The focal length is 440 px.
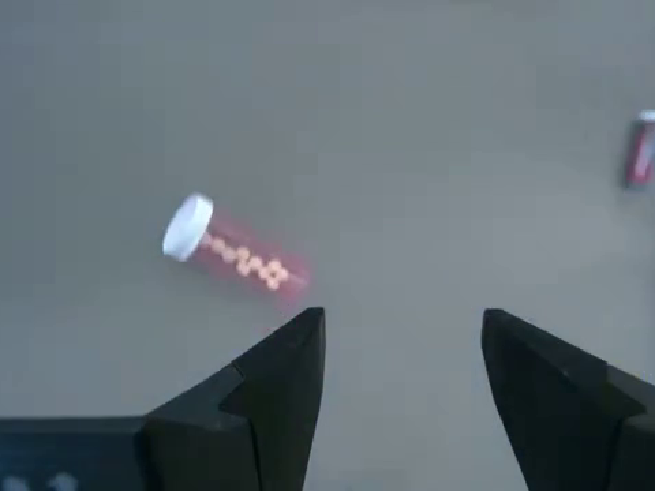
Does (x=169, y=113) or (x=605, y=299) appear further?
(x=605, y=299)

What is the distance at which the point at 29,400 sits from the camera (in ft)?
0.61

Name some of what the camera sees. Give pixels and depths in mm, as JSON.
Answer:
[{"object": "pink bottle", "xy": [231, 255], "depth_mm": 210}]

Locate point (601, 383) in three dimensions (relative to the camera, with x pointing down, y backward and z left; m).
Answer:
(0.021, -0.063, -0.042)

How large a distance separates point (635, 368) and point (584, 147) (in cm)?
24.9

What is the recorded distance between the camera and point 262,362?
7.7 centimetres

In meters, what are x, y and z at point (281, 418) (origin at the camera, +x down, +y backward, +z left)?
(0.027, -0.071, 0.007)

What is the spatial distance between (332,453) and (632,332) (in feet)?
1.07

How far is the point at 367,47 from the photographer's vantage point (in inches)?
8.87

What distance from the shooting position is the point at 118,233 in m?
0.19

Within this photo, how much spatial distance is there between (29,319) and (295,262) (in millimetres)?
113

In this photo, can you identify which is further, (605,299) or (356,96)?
(605,299)

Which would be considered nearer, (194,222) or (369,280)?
(194,222)

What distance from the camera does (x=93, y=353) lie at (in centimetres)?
19.4

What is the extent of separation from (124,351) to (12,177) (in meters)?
0.08

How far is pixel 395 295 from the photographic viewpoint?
263mm

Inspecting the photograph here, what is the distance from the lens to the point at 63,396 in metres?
0.19

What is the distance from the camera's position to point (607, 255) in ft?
1.18
